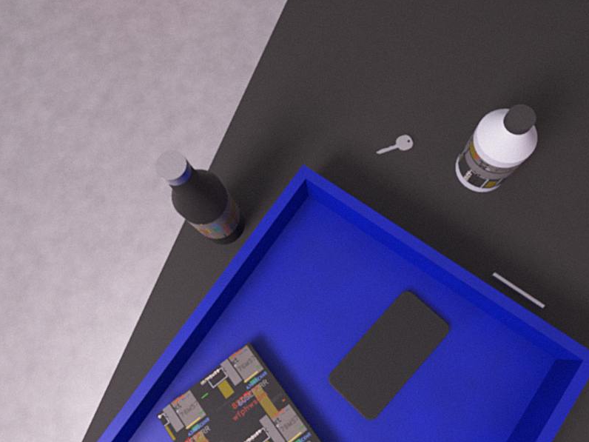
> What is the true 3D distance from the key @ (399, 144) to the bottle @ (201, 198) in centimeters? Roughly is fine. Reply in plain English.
The 3D distance between the key @ (399, 144) and the bottle @ (201, 198) comes to 31 centimeters.
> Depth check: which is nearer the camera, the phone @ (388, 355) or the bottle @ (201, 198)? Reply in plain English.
The phone @ (388, 355) and the bottle @ (201, 198) differ in depth, and the closer of them is the bottle.
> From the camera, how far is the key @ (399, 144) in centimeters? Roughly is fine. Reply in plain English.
The z-distance from the camera to the key @ (399, 144) is 70 centimeters.
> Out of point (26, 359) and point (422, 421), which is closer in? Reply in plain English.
Of point (26, 359) and point (422, 421), the one in front from the camera's view is point (422, 421).
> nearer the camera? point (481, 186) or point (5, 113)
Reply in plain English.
Of point (481, 186) and point (5, 113), the lower depth value goes to point (481, 186).
